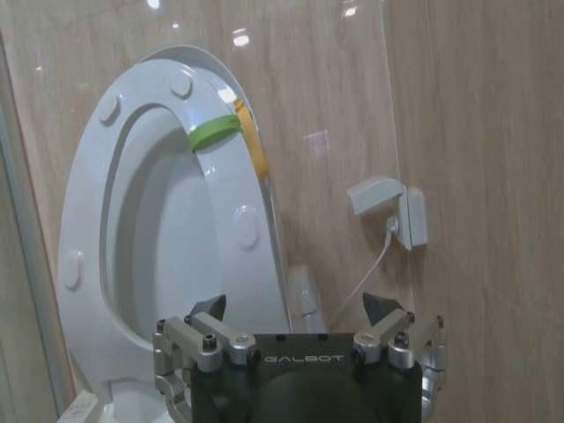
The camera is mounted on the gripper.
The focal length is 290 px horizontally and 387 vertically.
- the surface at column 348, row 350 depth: 14.6 cm
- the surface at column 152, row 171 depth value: 54.6 cm
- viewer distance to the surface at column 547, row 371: 33.8 cm
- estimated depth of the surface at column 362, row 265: 80.8 cm
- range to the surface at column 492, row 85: 37.3 cm
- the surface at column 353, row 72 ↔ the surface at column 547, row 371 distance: 63.9 cm
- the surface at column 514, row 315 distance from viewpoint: 38.5 cm
